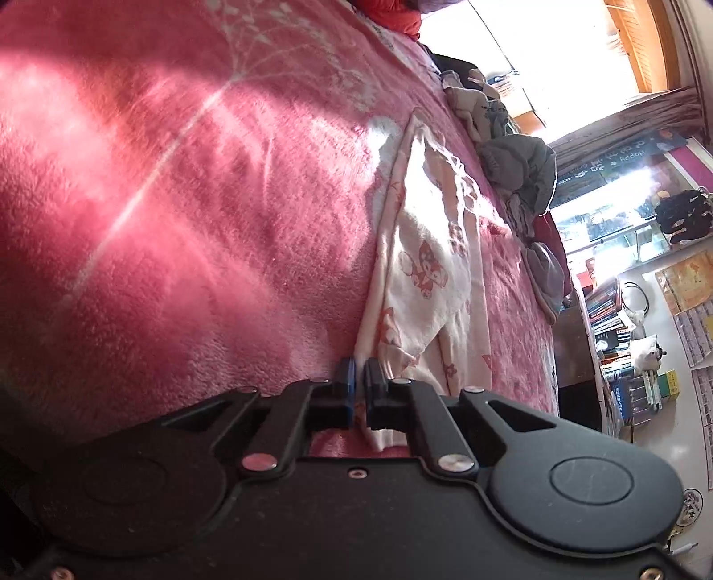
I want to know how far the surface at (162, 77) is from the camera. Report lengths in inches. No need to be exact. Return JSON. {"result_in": 4}
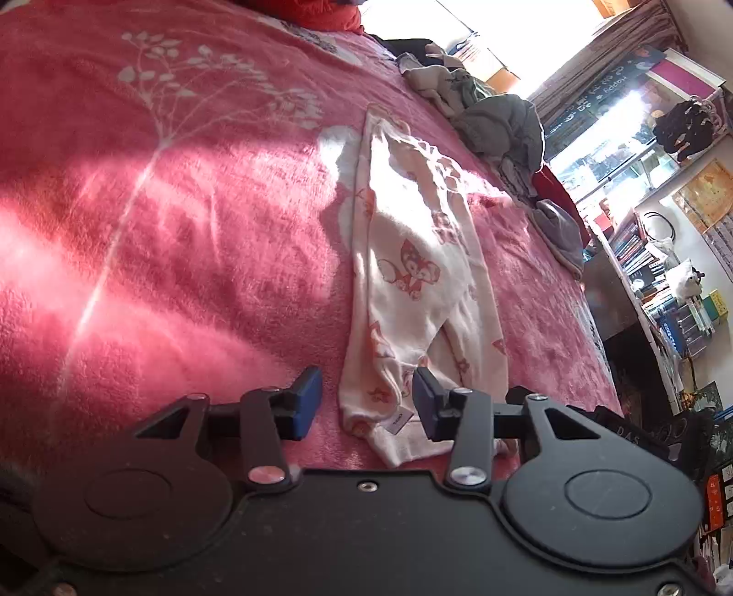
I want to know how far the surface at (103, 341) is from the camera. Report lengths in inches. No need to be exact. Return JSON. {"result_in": 4}
